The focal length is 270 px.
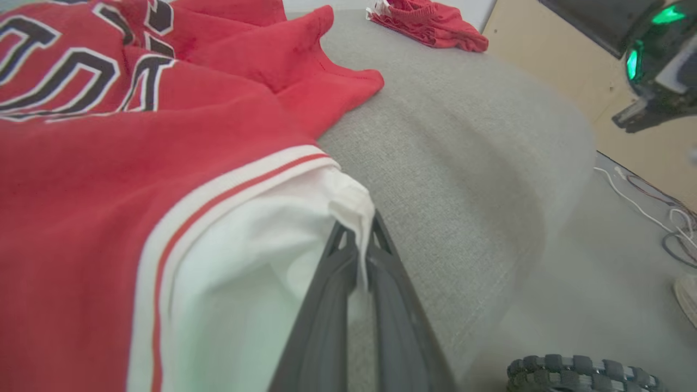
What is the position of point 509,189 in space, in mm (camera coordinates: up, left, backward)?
(17, -154, -247)

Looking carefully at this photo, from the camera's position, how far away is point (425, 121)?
10.86 inches

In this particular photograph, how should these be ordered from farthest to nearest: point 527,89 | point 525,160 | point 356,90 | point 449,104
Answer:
point 527,89 > point 449,104 > point 525,160 > point 356,90

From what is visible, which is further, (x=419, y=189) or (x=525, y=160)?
(x=525, y=160)

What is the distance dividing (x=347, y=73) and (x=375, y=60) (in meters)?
0.109

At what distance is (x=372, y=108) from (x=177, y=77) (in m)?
0.172

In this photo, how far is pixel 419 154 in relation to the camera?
0.782 ft

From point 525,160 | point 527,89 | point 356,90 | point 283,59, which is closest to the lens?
point 283,59

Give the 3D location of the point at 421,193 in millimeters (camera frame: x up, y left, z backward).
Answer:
(12, -59, -209)

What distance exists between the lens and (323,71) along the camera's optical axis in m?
0.253

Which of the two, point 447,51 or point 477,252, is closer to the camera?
point 477,252

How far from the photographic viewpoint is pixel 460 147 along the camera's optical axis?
0.863 feet

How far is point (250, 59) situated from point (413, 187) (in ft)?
0.551

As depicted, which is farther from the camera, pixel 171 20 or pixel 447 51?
pixel 447 51

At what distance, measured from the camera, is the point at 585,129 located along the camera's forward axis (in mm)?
375

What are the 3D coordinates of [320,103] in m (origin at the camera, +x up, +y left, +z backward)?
(0.090, 0.024, -0.226)

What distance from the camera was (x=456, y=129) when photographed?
0.928 ft

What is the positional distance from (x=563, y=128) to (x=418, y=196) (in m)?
0.313

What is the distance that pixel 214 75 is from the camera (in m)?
0.153

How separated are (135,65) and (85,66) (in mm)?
25

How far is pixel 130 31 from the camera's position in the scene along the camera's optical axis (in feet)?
0.547

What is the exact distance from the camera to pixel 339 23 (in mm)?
428

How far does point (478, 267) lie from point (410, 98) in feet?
0.672
